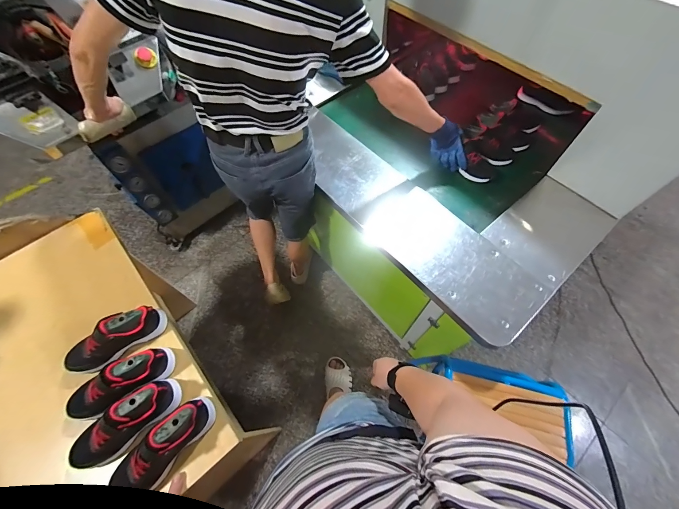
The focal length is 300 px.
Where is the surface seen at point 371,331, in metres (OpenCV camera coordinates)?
(0.159, 0.380, 1.499)

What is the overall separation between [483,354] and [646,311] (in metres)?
0.876

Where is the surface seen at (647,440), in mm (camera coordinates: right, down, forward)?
(1248, 756, 1229)

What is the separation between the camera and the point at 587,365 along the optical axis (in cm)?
142.9

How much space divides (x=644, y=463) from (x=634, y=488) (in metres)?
0.125

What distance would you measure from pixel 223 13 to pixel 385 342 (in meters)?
1.347

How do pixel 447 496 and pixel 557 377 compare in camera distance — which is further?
pixel 557 377

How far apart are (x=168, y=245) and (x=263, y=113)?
4.046 feet

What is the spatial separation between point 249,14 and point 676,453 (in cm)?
210.4

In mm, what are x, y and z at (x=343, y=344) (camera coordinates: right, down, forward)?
(20, 438, 1472)

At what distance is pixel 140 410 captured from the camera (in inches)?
23.27

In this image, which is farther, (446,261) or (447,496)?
(446,261)

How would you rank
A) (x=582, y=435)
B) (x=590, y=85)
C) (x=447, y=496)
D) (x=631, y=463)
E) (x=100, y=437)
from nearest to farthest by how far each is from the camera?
(x=447, y=496) < (x=100, y=437) < (x=590, y=85) < (x=631, y=463) < (x=582, y=435)

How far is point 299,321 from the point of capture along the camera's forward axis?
57.79 inches

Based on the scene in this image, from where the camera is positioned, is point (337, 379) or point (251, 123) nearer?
point (251, 123)

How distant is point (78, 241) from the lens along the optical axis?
84.8cm

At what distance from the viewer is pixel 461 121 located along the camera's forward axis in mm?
1430

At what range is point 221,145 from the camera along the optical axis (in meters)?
0.789

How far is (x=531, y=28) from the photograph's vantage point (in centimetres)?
80.1

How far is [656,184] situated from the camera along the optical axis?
2.628 feet

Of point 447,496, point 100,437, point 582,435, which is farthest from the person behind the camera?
point 582,435

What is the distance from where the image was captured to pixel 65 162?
82.87 inches

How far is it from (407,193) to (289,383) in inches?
39.02
